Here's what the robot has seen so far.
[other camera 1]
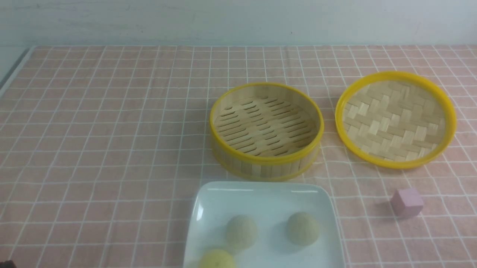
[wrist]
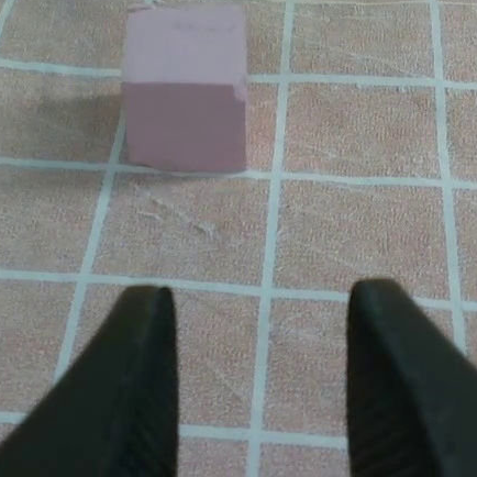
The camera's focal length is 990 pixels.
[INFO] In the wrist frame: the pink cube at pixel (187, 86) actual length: 2 inches
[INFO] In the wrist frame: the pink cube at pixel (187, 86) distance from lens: 10 inches
